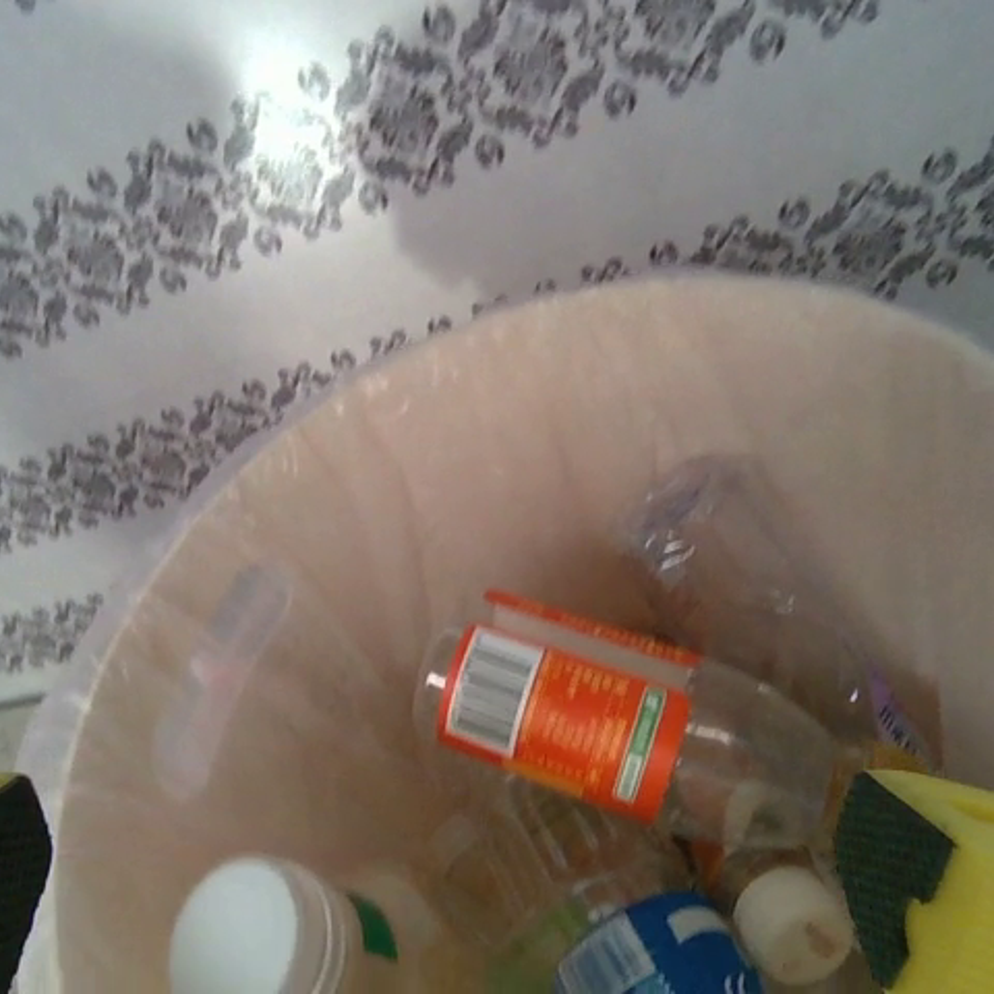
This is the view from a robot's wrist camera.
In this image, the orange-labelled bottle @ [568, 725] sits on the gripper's right.
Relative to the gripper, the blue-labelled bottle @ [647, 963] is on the right.
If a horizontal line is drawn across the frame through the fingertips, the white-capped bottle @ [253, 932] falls below it.
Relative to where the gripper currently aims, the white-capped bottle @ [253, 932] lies 4.4 cm left and 10.2 cm down.
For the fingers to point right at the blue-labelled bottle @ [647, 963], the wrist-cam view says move down.
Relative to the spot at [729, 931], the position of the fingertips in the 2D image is higher.
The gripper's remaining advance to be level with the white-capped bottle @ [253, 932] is 6.0 cm.
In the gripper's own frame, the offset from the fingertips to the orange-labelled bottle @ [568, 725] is 4.1 cm right, 10.2 cm down and 13.2 cm forward.
